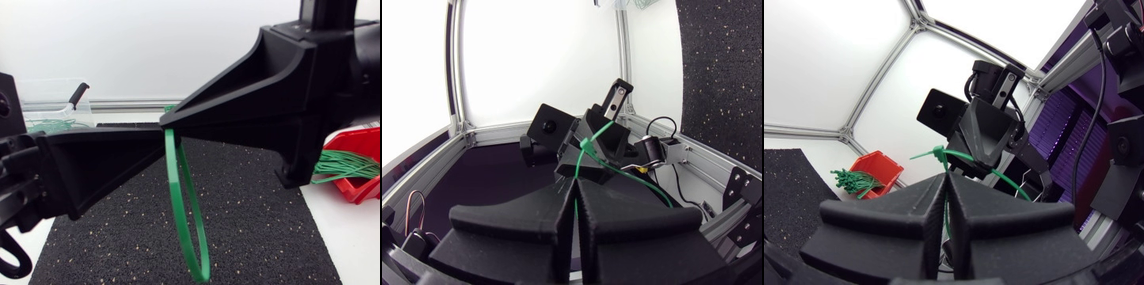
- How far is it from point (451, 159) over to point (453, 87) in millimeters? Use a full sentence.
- The distance of point (451, 159) from point (453, 87) is about 305 millimeters.
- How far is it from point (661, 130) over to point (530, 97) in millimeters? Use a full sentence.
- The distance of point (661, 130) from point (530, 97) is about 533 millimeters.
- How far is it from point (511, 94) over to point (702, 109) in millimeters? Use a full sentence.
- The distance of point (511, 94) from point (702, 109) is about 697 millimeters.
